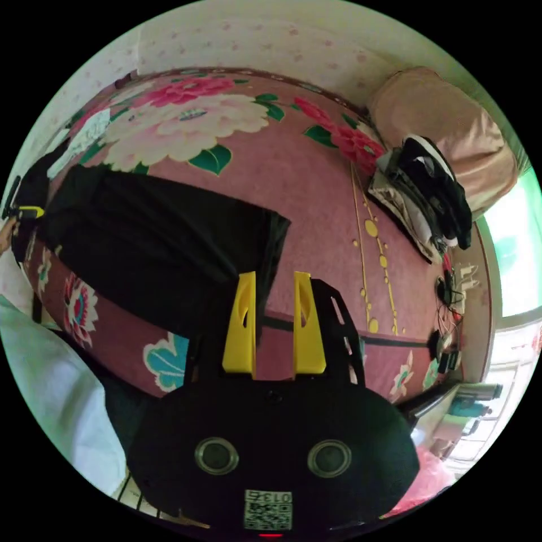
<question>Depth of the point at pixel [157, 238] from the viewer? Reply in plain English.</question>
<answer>The point at pixel [157, 238] sits 23.5 centimeters from the camera.</answer>
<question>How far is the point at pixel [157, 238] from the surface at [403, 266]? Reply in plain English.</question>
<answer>The real-world distance between the point at pixel [157, 238] and the surface at [403, 266] is approximately 61.7 centimeters.</answer>
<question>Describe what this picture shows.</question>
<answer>A fisheye view from a gripper looks over a bed with a pink floral cover, with a black garment spread out on it and a pile of folded clothes near a pillow on the right.</answer>
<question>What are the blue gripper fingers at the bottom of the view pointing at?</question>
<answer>The gripper fingers are yellow, not blue.</answer>
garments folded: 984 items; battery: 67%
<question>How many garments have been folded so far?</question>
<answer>So far, 984 items have been folded.</answer>
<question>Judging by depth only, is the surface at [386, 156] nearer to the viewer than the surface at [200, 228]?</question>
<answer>no</answer>
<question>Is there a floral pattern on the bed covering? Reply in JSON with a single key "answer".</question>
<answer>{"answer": "yes"}</answer>
